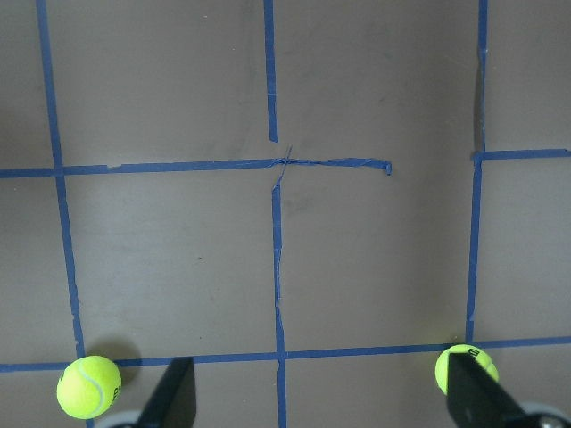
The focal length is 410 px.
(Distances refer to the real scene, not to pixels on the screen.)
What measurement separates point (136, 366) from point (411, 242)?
14.50 inches

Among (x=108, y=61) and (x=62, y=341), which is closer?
(x=108, y=61)

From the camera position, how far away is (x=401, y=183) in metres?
0.483

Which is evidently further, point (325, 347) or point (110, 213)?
point (325, 347)

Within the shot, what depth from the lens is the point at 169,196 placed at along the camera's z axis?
1.561ft

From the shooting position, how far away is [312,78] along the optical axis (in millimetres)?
460

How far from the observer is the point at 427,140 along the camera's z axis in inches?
18.74

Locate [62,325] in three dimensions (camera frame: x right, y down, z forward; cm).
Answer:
(-26.9, 13.3, 49.6)

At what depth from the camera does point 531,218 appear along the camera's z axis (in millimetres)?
495

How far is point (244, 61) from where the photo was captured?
1.492ft

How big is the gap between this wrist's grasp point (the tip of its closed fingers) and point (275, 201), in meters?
0.331

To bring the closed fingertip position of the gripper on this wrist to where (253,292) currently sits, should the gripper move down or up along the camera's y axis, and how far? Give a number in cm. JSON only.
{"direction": "down", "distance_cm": 3.4}

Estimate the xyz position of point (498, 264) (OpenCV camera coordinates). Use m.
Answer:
(0.258, 0.059, 0.504)

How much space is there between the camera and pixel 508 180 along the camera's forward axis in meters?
0.487

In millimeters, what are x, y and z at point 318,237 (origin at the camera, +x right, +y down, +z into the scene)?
(38, 26, 491)

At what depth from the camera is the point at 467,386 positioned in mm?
129

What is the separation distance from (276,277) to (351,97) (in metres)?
0.226

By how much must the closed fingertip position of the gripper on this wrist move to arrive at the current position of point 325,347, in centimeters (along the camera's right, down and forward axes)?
(3.6, 10.6, 35.4)

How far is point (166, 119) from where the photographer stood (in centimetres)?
46.2

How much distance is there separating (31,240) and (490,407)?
507 mm

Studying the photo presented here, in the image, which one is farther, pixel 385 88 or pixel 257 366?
pixel 257 366

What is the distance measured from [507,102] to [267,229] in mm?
311

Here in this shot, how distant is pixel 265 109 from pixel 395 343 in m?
0.326

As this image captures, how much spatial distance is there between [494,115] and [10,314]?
24.17 inches

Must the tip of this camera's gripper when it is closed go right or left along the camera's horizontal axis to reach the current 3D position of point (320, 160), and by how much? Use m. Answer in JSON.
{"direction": "right", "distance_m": 0.027}
